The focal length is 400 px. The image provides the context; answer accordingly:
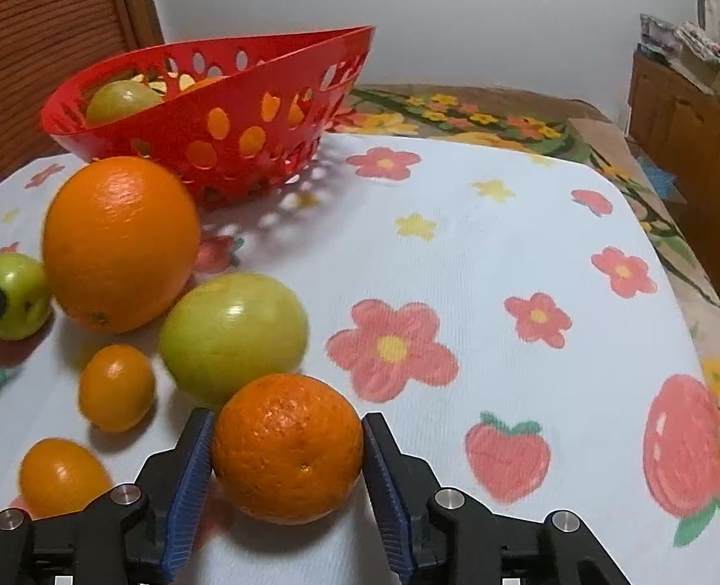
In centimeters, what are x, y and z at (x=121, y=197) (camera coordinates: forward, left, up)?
(14.0, 9.5, 4.0)

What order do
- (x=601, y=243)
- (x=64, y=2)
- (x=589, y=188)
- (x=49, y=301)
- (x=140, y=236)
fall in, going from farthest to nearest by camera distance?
1. (x=64, y=2)
2. (x=589, y=188)
3. (x=601, y=243)
4. (x=49, y=301)
5. (x=140, y=236)

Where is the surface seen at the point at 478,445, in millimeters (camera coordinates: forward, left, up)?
(139, -46, -56)

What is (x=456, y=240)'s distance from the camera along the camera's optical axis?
22.5 centimetres

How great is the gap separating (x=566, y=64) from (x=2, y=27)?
2277 mm

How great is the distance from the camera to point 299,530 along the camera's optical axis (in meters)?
0.116

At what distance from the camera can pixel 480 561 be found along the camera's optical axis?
0.059m

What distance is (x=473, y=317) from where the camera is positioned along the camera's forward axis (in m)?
0.184

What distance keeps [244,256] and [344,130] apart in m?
0.914

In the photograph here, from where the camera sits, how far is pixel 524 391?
15.5 centimetres

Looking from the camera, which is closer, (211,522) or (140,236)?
(211,522)

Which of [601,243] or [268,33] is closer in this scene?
[601,243]

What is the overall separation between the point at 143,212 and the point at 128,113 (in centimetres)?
14.2

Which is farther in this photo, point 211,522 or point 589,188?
point 589,188

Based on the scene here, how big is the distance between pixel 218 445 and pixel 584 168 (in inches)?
13.49

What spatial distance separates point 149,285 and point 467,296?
5.75 inches

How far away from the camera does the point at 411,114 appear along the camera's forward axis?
110.0 cm

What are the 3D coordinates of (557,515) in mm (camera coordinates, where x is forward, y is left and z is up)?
(71, -46, -47)

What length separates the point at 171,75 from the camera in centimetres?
31.5

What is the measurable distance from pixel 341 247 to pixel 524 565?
181mm

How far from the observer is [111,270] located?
0.136 meters

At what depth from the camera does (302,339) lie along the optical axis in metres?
0.144

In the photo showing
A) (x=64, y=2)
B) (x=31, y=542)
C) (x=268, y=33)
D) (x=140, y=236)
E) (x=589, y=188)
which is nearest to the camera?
(x=31, y=542)
